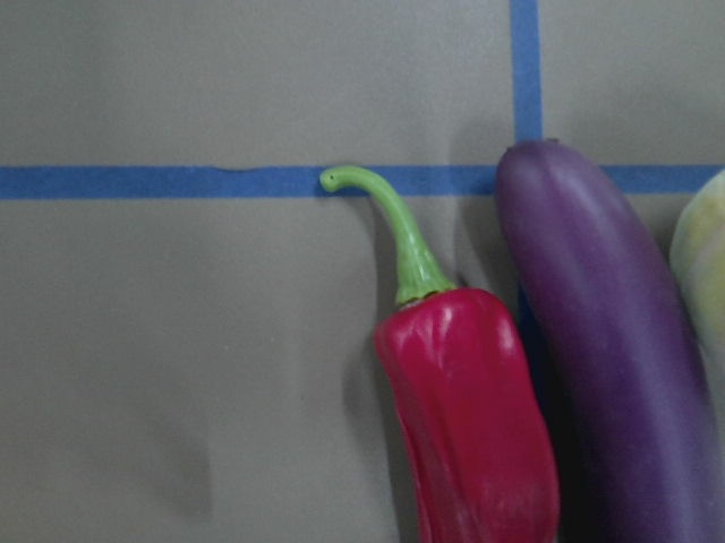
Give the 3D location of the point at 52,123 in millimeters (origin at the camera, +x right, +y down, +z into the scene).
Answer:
(-93, -45, 158)

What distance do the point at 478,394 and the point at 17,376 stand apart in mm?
138

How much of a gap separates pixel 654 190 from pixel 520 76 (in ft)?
0.202

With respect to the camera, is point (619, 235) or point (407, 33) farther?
point (407, 33)

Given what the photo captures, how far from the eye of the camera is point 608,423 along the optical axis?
152mm

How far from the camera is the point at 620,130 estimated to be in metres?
0.180

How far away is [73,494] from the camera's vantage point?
16.4cm

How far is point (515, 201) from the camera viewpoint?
0.152 metres

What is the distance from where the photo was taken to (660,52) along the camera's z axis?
0.594 ft

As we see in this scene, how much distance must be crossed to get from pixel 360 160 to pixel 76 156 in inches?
3.42

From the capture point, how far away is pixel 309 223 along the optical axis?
16.9cm

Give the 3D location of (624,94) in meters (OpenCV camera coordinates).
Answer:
(0.090, -0.062, 0.180)

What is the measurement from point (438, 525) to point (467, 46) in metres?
0.150

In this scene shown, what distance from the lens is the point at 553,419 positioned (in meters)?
0.181

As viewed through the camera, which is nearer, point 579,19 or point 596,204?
point 596,204

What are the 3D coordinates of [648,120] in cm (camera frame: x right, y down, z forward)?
(9.9, -5.3, 18.1)

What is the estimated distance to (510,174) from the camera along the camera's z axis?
0.153 metres

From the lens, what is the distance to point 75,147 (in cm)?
15.9

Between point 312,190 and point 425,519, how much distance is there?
0.353 feet

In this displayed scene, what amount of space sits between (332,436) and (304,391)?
1.8 cm

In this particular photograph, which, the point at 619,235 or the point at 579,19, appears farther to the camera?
the point at 579,19
